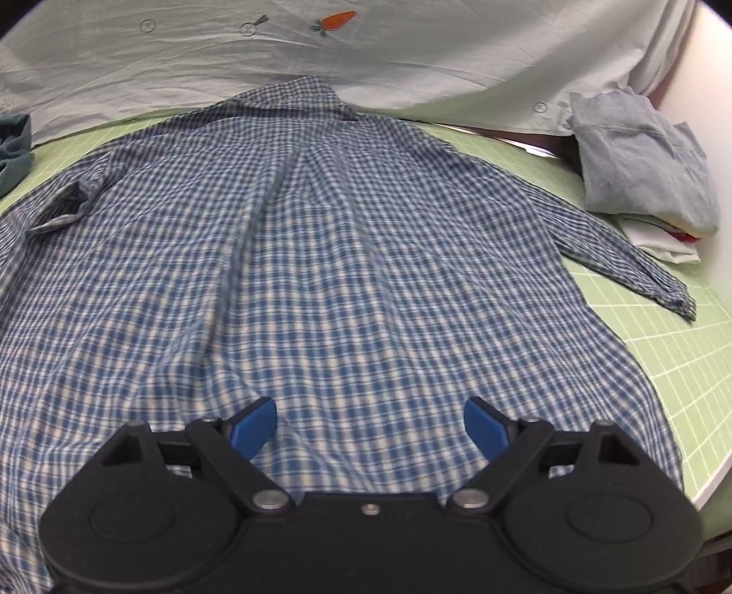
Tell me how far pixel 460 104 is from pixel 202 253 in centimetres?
52.3

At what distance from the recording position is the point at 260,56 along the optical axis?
0.41 meters

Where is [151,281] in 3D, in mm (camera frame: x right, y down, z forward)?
(-156, -25, 200)

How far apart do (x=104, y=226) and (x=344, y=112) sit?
38.2 cm

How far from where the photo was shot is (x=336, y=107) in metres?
0.45

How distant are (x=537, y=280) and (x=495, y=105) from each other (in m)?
0.44

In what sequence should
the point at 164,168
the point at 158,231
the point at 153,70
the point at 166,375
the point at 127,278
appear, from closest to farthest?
the point at 166,375 < the point at 127,278 < the point at 158,231 < the point at 164,168 < the point at 153,70

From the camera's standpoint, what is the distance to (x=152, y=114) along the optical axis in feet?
1.33

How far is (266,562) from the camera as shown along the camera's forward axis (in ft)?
0.13

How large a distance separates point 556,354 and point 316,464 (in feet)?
0.62

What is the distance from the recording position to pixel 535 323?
253mm

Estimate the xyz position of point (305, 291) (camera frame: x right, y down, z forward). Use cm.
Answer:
(-4.6, -1.7, 22.5)

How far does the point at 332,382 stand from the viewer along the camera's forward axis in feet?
0.61

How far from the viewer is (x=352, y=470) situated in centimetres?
15.3

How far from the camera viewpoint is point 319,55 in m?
0.43

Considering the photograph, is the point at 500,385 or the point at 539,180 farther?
the point at 539,180

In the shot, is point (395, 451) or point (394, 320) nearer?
point (395, 451)

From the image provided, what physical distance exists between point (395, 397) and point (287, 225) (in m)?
0.16

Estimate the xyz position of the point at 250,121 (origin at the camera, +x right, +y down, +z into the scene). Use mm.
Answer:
(-169, -264, 386)

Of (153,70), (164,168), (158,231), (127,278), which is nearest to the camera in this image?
(127,278)

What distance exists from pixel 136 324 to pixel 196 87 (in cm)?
49.2

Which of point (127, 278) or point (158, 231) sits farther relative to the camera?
point (158, 231)

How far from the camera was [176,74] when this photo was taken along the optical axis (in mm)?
399
